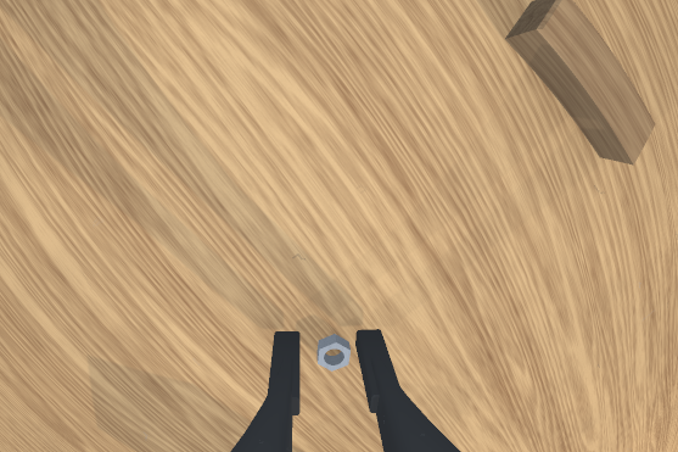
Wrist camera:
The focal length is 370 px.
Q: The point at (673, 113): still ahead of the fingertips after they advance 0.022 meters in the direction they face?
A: no
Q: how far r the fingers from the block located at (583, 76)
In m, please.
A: 0.140 meters
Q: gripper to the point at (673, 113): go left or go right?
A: right
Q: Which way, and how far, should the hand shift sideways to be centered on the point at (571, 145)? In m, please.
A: right 0.104 meters
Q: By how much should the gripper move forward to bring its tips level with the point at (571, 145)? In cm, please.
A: 0.7 centimeters
